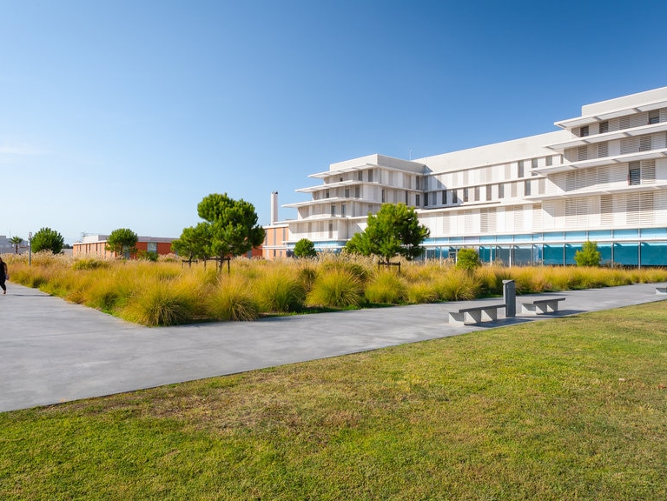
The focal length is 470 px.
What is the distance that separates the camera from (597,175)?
148 ft

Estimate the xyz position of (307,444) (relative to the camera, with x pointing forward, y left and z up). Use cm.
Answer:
(343, 20, -142)

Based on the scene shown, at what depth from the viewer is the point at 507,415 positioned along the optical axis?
4151 millimetres

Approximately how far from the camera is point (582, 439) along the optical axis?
3685 millimetres

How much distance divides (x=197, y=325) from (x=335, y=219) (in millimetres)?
55567

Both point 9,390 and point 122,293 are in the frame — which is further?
point 122,293

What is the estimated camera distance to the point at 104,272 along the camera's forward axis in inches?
562

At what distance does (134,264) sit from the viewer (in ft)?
60.2

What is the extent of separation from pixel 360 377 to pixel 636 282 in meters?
28.7

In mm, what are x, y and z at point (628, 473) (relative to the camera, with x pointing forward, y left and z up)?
(3164, -1896, -1440)

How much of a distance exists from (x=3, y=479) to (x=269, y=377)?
2.89 m

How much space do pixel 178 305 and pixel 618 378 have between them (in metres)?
7.63

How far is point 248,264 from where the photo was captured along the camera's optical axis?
2157 centimetres

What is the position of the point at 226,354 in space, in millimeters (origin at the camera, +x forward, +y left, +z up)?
(6544, 1522, -1465)

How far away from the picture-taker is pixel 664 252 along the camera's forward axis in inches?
1558

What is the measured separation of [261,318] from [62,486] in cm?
777

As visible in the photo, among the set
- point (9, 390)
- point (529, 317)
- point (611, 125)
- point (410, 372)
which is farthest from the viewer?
point (611, 125)

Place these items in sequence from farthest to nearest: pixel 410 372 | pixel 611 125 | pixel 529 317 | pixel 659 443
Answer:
1. pixel 611 125
2. pixel 529 317
3. pixel 410 372
4. pixel 659 443

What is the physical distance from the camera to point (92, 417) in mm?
3870

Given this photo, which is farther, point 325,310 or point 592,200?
point 592,200

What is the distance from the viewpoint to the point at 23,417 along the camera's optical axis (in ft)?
12.5

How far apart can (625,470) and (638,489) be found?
0.24 m

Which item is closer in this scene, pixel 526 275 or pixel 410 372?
pixel 410 372
